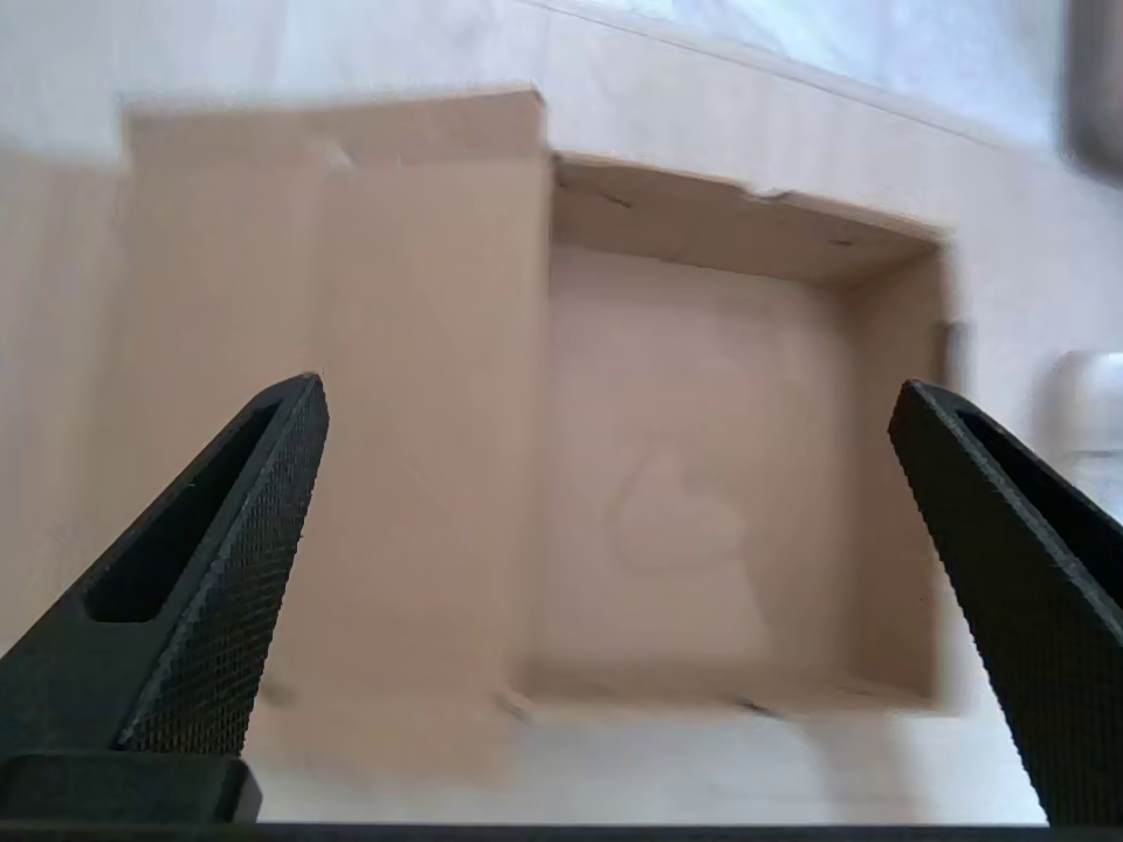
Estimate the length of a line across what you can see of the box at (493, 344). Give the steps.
True size ≈ 42.5 cm
Edges: (483, 775), (500, 92)
Size in the image = √((500 - 483)² + (775 - 92)²) = 683 px
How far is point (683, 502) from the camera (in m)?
0.613
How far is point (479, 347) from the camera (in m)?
0.482
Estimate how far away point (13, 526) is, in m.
0.528
